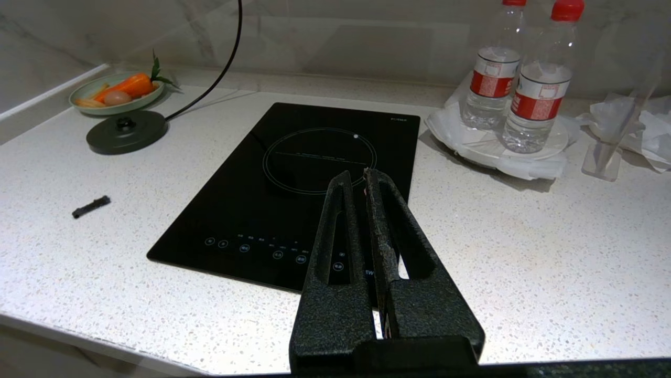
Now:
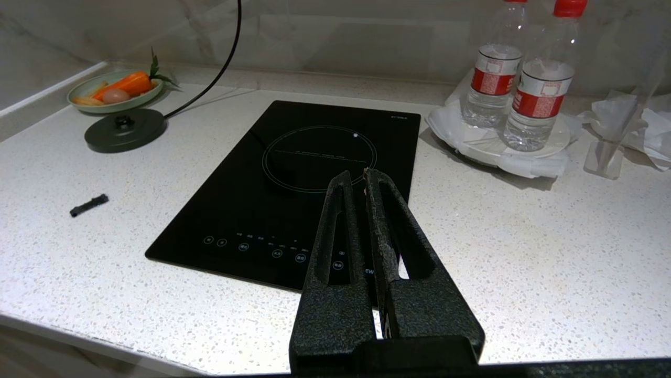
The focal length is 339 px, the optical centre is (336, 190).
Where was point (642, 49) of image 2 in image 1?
[640, 52]
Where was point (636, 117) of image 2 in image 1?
[633, 119]
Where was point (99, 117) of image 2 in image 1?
[101, 119]
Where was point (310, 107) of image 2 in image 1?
[310, 109]
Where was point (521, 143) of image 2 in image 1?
[519, 145]
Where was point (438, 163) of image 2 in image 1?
[437, 165]
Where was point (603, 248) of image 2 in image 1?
[600, 249]
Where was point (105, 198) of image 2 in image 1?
[106, 200]
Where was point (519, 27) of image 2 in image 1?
[517, 30]
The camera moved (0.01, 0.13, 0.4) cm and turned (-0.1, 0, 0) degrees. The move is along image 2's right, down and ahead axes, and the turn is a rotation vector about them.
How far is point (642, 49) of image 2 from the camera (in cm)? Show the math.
Match in image 1: (640, 52)
Lens distortion: small
With the camera's turn undone = (640, 52) rotated by (0.1, 0, 0) degrees = (640, 51)
Shift in x = 640 - 642 = -2 px, too small to triangulate
Depth by eye ≈ 56.8 cm
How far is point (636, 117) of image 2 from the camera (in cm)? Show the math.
Match in image 1: (633, 119)
Lens distortion: small
With the camera's turn undone = (633, 119) rotated by (0.1, 0, 0) degrees = (633, 118)
Shift in x = 633 - 636 = -3 px, too small to triangulate
Depth by eye ≈ 50.1 cm
